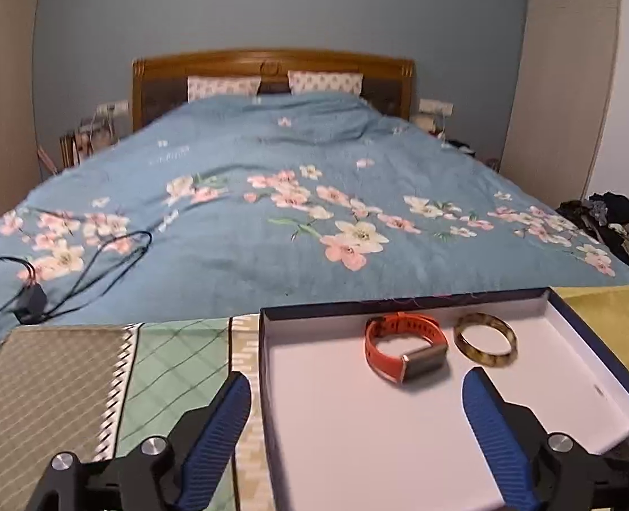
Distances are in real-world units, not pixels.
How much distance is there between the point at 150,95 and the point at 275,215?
6.181 ft

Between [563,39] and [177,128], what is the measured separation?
2.356m

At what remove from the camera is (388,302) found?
28.5 centimetres

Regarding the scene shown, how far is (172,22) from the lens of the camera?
173.7 centimetres

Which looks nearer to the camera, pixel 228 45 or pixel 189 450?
pixel 189 450

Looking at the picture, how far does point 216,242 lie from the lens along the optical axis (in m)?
0.508

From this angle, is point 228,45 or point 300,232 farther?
point 228,45

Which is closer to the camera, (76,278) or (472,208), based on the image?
(76,278)

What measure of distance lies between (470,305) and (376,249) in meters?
0.264

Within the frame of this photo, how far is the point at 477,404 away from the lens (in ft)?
0.308

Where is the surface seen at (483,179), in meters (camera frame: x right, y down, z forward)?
(0.569, -0.271, 1.078)

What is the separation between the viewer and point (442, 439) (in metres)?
0.196

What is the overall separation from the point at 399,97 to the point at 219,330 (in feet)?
7.066

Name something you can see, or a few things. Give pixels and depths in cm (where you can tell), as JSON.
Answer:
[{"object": "shallow white box", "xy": [381, 456], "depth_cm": 18.7}, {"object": "black cable", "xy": [29, 281]}, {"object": "blue floral quilt", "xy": [267, 190], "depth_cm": 68.4}, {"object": "tortoiseshell bangle", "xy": [484, 340]}, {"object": "orange smartwatch", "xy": [406, 347]}]

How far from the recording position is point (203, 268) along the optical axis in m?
0.461

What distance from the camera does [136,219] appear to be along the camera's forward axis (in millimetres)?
718

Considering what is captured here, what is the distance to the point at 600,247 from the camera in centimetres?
68.6

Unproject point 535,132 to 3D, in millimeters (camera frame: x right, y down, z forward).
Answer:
(1499, -896, 1977)
